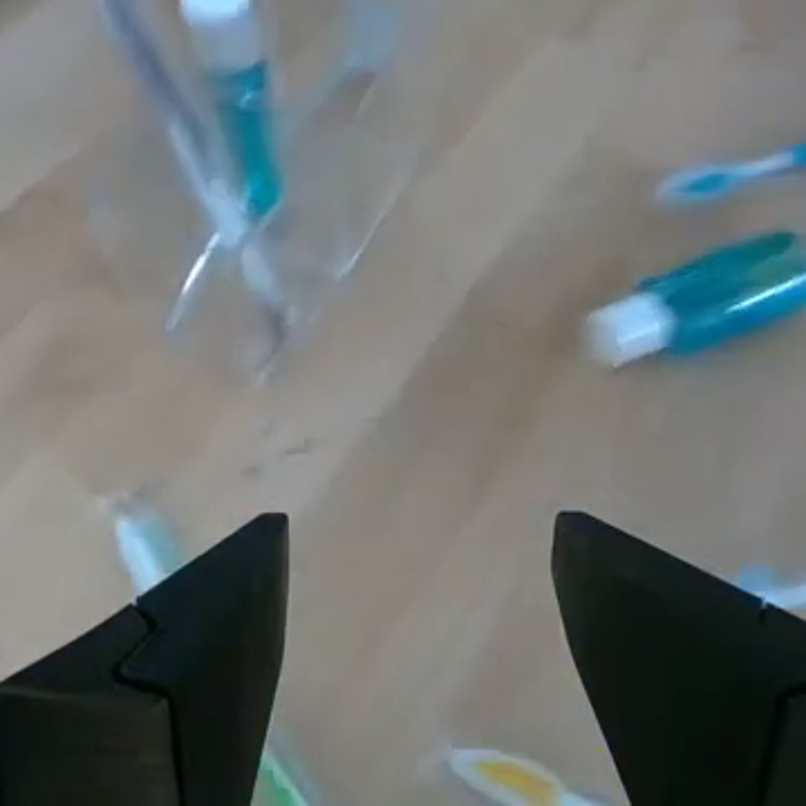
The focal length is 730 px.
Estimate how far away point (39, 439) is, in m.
0.265
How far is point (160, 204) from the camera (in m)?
0.310
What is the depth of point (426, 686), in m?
0.227
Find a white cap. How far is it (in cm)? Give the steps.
Location: (630, 325)
Edge pixels: (590, 343), (670, 313)
Apparent size = sqrt((670 - 590)^2 + (343 - 313)^2) = 85 px
Actual size ≈ 2.9 cm
Distance from the camera = focal length * actual size / apparent size = 730 * 2.9 / 85 = 24.9 cm
